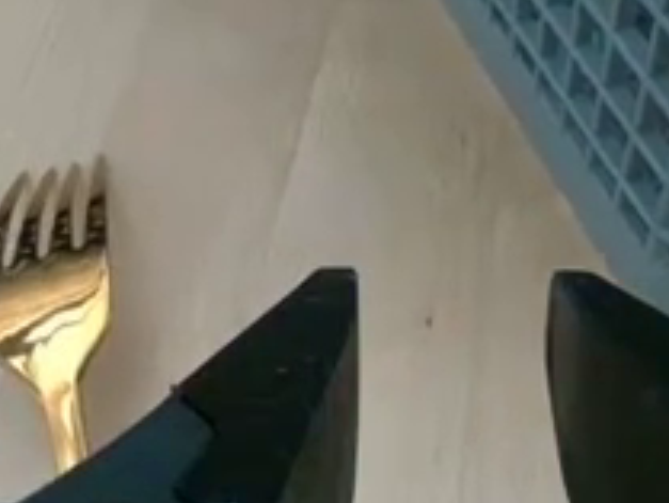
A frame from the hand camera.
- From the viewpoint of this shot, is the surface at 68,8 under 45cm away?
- Yes
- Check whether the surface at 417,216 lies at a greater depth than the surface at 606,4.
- Yes
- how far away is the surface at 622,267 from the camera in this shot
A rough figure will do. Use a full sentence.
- Looking through the camera, the surface at 622,267 is about 21cm away.
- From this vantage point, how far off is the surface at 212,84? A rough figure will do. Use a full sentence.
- Along the camera's viewing axis, the surface at 212,84 is 25cm out.
